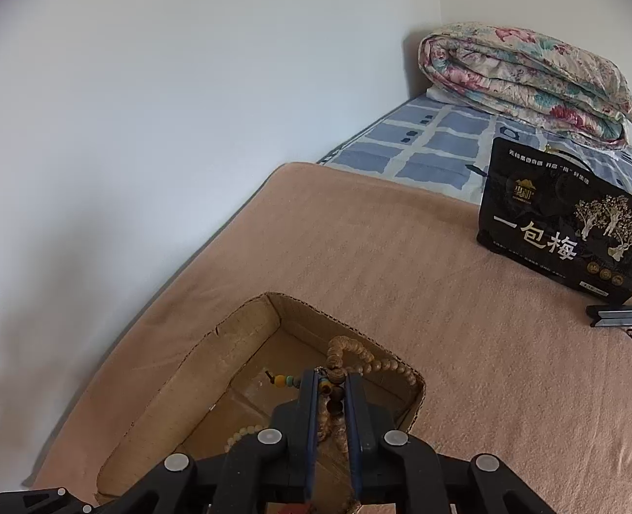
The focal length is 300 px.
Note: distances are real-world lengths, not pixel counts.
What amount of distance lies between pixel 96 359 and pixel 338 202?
428 millimetres

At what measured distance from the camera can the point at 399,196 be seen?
1.447ft

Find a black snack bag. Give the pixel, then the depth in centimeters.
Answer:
(567, 229), 25.2 centimeters

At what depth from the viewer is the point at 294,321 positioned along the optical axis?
280 millimetres

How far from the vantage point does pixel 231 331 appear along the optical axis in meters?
0.259

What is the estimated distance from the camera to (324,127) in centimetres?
60.7

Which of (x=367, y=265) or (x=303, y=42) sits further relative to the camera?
(x=303, y=42)

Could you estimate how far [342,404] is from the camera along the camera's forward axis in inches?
4.41

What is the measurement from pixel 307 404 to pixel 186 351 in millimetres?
266

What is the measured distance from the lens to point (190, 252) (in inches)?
17.01

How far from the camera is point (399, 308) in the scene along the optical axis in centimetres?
30.8

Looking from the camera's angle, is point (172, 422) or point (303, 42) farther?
point (303, 42)

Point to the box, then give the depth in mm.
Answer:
(245, 347), 276 mm

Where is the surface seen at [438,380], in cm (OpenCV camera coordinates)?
(11.4, 11.2, 24.3)

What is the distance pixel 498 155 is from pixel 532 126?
0.705m

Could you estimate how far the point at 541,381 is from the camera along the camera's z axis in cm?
21.5

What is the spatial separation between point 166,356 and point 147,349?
37 millimetres

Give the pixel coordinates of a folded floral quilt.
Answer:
(528,73)

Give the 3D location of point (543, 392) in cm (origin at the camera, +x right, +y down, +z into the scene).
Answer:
(22.3, 12.3, 20.6)

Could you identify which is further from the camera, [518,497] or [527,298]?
[527,298]
